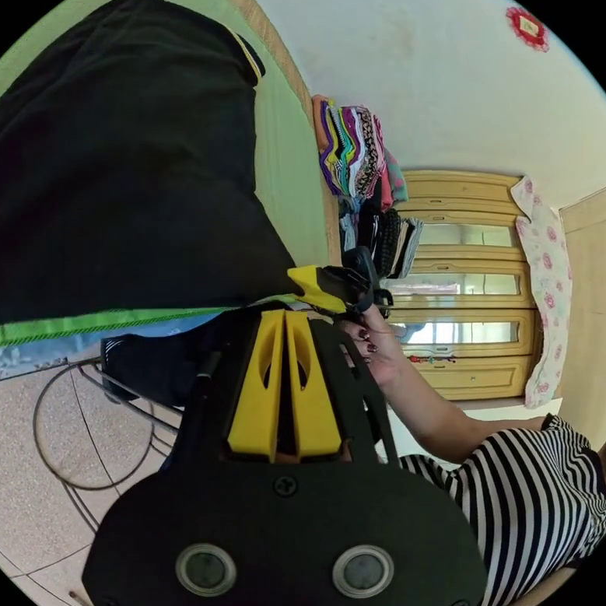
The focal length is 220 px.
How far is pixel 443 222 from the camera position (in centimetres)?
141.8

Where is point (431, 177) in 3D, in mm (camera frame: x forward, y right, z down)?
(1426, 1025, -1004)

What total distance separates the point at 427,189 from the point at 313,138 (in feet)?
3.860

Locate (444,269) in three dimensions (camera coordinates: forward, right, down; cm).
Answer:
(147.6, 107.9, -27.2)

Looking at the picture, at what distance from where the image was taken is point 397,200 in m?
1.239

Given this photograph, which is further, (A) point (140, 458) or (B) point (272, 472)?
(A) point (140, 458)

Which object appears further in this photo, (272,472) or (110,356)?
(110,356)

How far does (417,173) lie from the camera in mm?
1460

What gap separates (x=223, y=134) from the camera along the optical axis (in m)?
0.202

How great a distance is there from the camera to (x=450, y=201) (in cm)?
138.9

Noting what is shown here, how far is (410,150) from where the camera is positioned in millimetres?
1254

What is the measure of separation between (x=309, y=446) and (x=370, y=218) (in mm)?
1343

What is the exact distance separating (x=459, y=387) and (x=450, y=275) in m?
0.897

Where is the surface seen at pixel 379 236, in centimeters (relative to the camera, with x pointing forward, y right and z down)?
(121.4, 44.5, -39.3)

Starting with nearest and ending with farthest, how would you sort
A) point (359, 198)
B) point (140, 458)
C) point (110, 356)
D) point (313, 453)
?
point (313, 453)
point (110, 356)
point (140, 458)
point (359, 198)

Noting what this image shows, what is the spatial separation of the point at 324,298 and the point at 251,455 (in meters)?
0.186

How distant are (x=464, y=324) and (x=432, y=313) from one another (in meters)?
0.292

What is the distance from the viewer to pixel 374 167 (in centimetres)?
80.6

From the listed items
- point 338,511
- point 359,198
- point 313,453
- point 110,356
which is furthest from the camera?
point 359,198

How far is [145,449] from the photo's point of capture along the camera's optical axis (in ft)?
1.891

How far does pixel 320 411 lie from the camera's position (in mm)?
70

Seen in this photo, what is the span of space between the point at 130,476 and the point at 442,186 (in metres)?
2.519

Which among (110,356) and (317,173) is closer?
(110,356)
